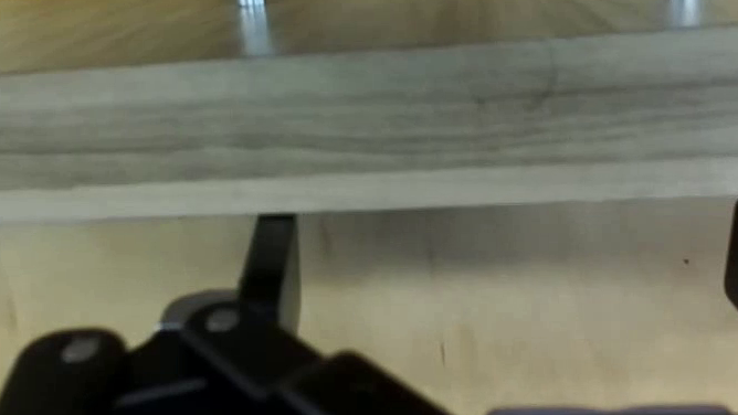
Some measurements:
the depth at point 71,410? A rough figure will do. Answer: 10 cm
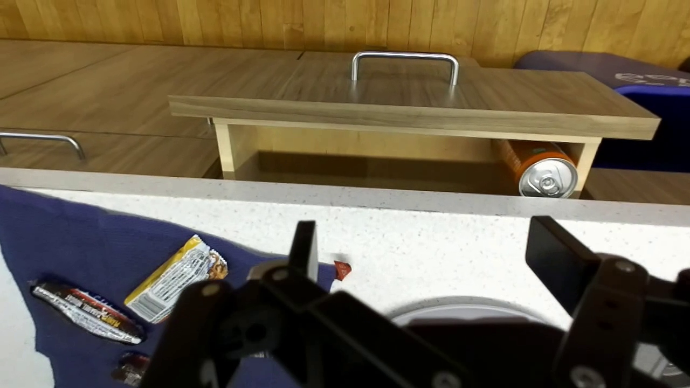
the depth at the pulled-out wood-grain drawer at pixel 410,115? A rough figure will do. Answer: 35 cm
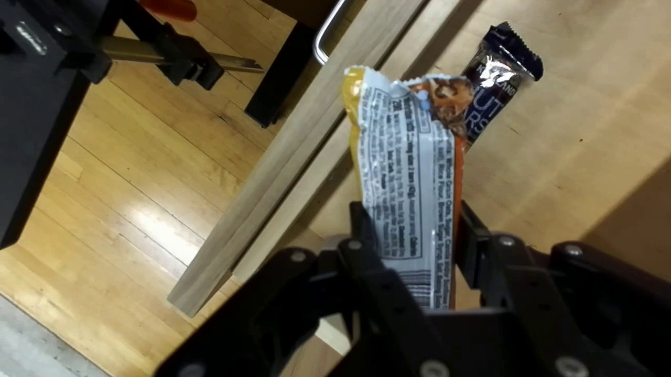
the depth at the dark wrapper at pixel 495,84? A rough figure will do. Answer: 25 cm
